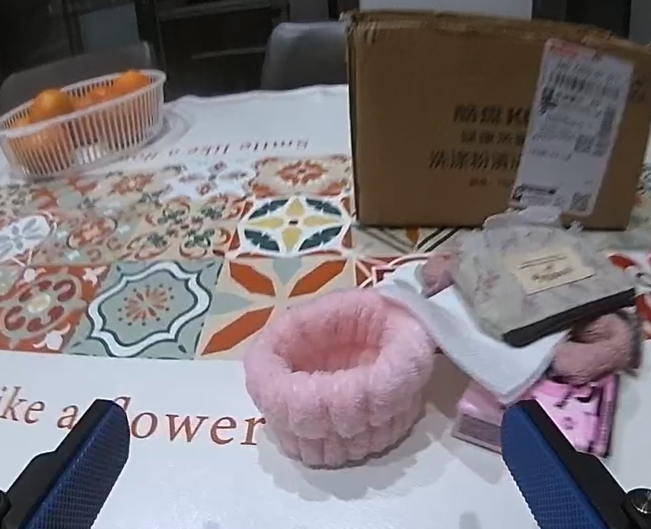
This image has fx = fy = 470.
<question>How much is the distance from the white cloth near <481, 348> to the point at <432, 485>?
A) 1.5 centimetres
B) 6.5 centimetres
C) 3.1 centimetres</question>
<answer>B</answer>
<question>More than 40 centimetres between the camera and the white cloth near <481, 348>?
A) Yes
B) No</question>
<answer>B</answer>
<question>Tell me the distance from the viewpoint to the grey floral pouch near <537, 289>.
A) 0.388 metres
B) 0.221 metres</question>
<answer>B</answer>
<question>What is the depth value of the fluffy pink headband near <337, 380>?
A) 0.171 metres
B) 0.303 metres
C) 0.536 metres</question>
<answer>A</answer>
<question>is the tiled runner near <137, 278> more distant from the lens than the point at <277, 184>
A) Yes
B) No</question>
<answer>B</answer>
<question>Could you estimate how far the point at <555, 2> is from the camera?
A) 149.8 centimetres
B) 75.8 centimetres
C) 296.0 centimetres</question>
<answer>C</answer>
